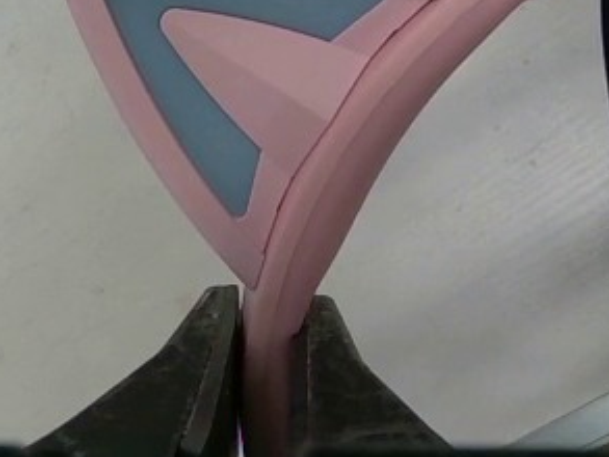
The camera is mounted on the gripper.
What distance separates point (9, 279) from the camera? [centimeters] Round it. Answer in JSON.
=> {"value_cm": 32}
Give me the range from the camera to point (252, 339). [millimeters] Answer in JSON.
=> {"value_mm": 121}
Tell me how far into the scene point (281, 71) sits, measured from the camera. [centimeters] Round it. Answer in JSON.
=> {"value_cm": 11}
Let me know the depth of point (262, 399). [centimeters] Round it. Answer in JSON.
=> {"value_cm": 12}
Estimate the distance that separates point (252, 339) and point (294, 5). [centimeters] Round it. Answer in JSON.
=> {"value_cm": 5}
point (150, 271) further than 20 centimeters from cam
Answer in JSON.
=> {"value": true}
